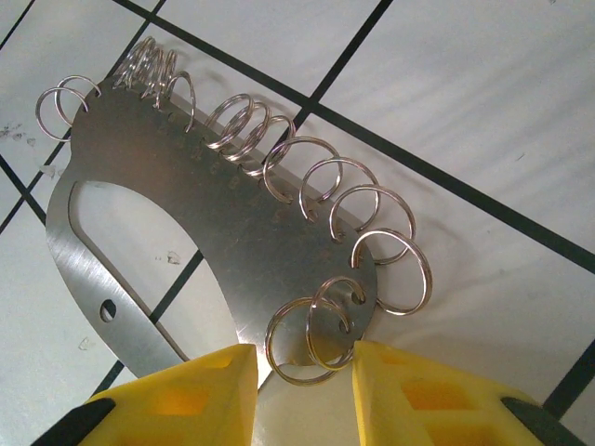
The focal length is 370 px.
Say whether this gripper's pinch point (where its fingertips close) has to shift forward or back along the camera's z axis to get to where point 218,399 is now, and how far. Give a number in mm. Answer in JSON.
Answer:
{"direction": "back", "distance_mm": 29}

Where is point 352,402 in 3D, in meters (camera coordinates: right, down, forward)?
(0.015, 0.046, 0.096)

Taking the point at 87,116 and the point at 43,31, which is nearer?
the point at 87,116

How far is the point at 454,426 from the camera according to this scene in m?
0.057

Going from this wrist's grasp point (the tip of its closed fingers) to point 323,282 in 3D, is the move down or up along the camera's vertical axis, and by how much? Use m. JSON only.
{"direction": "up", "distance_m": 0.018}

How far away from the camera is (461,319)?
9.1cm

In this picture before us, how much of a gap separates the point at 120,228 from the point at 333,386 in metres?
0.098

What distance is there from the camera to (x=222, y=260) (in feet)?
0.391

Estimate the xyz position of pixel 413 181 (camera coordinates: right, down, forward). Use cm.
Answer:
(3.3, -1.3, 10.3)

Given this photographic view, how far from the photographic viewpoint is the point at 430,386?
70mm

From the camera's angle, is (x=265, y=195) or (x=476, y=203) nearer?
(x=476, y=203)

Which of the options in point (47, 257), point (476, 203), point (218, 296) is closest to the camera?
point (476, 203)

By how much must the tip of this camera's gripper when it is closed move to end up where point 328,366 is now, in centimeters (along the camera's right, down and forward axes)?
(0.6, 0.3, 0.6)

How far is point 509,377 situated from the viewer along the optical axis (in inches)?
3.31

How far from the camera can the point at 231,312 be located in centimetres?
11.4

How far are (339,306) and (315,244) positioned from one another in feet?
0.063

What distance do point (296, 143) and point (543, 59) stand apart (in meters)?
0.073

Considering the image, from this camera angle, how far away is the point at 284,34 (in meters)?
0.134

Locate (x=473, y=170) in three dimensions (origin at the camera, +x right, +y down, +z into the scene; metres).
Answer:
(0.047, -0.015, 0.098)

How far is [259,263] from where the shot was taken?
0.373 feet

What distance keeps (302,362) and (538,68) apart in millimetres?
103

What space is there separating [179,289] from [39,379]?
0.234ft

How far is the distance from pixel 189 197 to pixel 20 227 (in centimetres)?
9.4

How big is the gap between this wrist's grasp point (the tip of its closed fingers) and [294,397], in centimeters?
1.6

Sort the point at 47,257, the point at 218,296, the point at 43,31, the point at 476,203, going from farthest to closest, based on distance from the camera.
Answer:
the point at 43,31, the point at 47,257, the point at 218,296, the point at 476,203

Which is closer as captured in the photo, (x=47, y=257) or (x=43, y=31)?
(x=47, y=257)

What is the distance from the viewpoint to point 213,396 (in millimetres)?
66
